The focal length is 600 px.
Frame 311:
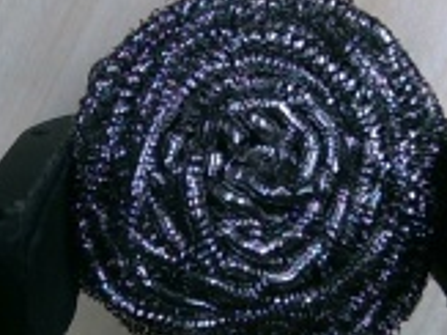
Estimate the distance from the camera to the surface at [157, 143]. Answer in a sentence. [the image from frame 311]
It's roughly 8.6 centimetres from the lens.

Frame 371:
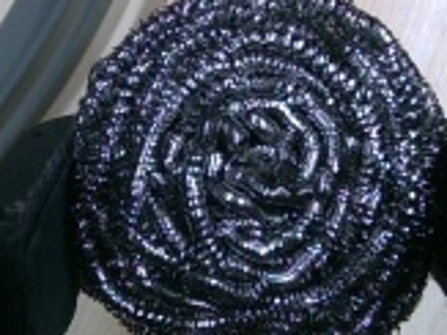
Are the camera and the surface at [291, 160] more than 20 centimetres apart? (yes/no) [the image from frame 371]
no

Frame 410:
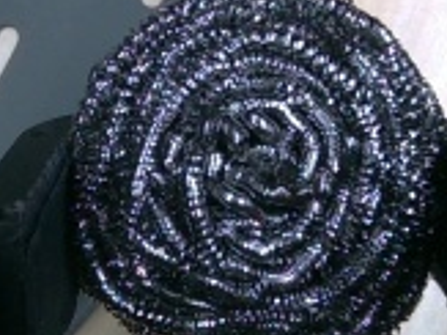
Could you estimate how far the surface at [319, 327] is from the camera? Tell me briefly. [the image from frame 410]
Depth: 8.8 centimetres.

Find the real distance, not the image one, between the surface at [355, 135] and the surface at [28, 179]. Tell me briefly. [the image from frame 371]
Roughly 4.6 centimetres in a straight line.

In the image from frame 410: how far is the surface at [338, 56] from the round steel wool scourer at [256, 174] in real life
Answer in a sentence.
My estimate is 2.1 centimetres.

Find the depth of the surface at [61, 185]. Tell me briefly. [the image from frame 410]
Approximately 8.5 centimetres.

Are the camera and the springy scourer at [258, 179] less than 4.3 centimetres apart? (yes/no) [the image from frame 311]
no

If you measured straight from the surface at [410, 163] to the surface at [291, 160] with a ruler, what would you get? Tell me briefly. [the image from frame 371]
Best guess: 1.8 centimetres.

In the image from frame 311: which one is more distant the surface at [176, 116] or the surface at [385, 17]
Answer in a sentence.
I think the surface at [385, 17].

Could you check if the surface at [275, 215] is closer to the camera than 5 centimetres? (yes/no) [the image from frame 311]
no

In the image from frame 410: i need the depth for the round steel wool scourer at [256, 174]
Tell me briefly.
Depth: 8.5 centimetres.

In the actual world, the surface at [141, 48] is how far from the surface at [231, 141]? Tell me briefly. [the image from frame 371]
Approximately 1.9 centimetres.

